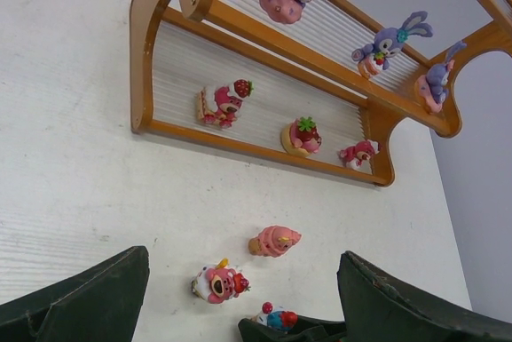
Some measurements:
Are my finger tips less than 750 mm off from the strawberry-topped pink bear seen at (221, 102)?

yes

